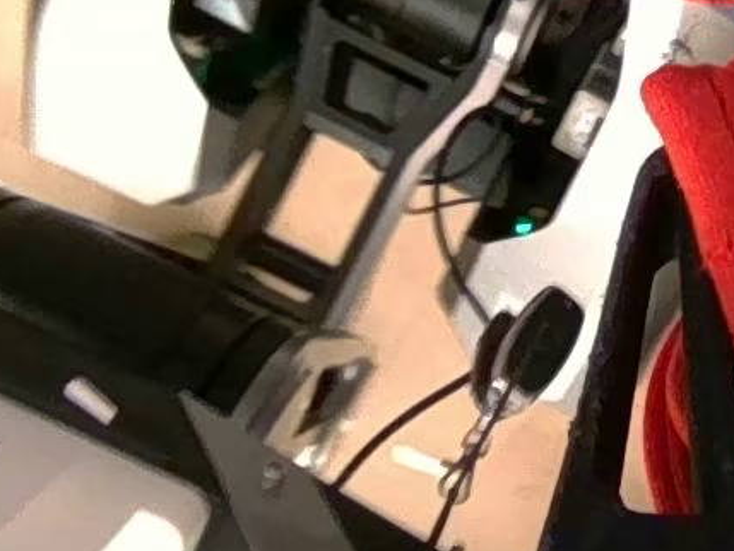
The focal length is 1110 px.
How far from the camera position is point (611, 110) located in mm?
775

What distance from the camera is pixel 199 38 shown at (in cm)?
92.6

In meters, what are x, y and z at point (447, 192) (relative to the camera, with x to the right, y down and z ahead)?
(0.068, -0.070, 0.940)

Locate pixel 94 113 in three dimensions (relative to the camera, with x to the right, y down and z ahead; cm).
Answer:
(-22.4, -14.0, 101.0)

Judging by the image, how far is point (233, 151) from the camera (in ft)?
3.220

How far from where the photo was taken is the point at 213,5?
2.929 feet

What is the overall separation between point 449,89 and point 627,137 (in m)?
0.138

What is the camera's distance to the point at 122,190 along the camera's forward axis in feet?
3.538

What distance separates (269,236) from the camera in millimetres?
921

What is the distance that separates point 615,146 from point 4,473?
509 mm

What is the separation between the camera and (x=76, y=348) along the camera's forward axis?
46.7 cm

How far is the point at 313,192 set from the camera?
3.051 ft

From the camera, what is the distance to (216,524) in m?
0.425

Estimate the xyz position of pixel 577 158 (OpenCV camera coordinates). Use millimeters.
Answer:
(164, -91, 854)

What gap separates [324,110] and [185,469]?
0.471 metres

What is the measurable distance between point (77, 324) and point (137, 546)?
0.121m

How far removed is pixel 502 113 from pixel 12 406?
0.511 m
